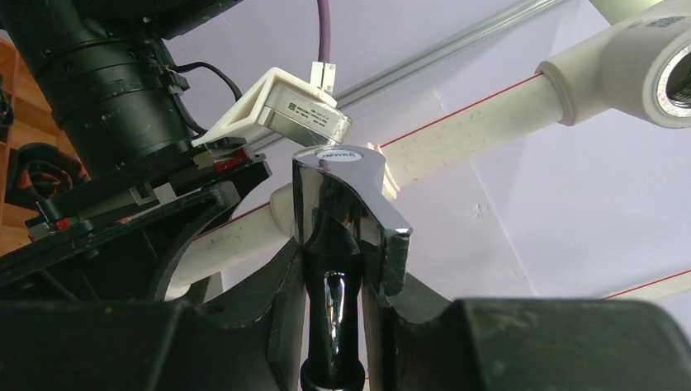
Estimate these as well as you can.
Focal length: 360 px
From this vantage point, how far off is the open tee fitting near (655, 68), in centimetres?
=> 12.8 centimetres
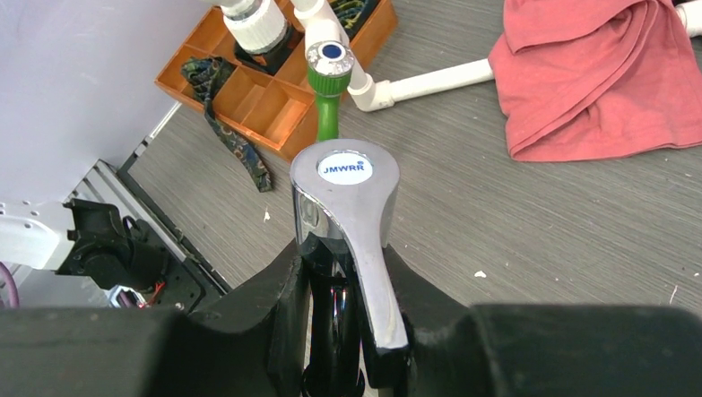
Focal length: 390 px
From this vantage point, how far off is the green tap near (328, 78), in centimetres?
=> 31.0 centimetres
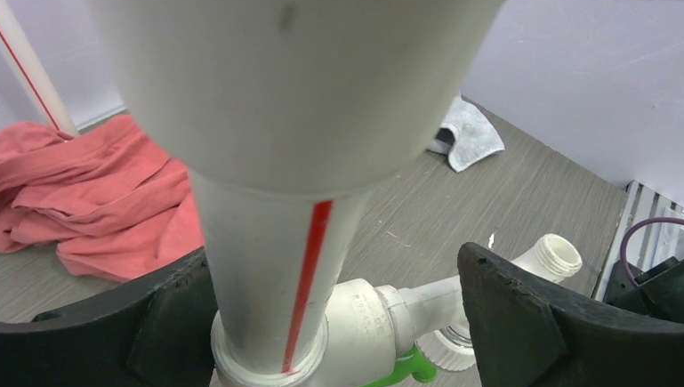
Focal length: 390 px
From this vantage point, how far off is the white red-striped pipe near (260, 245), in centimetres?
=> 6.2 centimetres
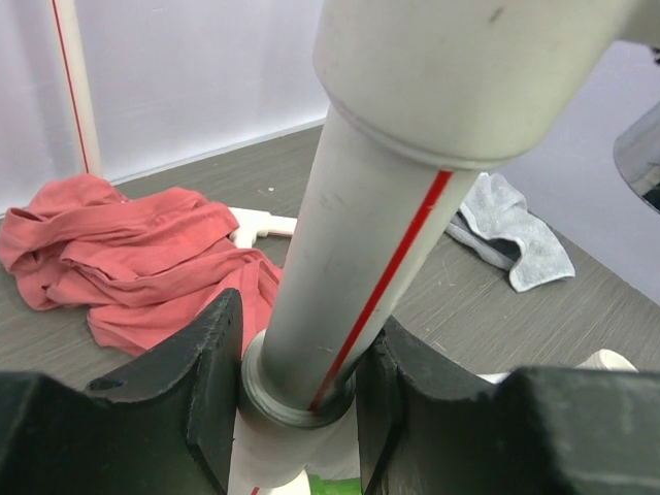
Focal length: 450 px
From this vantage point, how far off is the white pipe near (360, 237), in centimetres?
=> 6.9 centimetres
